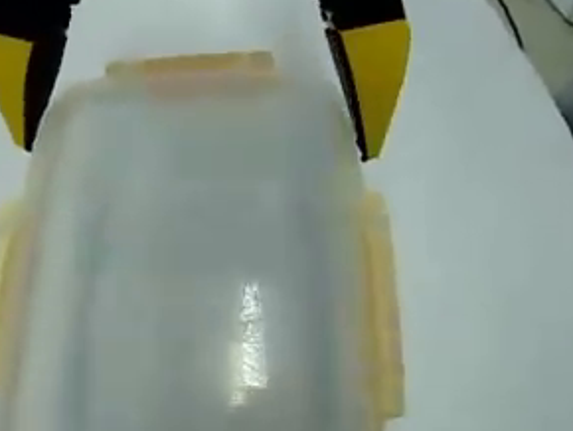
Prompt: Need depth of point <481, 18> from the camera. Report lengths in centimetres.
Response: From the viewpoint of this photo, point <481, 18> is 30.6 cm away.

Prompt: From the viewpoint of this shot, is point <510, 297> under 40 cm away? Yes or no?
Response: Yes

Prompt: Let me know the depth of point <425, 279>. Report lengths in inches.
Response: From the viewpoint of this photo, point <425, 279> is 7.5 in away.

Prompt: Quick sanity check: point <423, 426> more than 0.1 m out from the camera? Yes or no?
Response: Yes

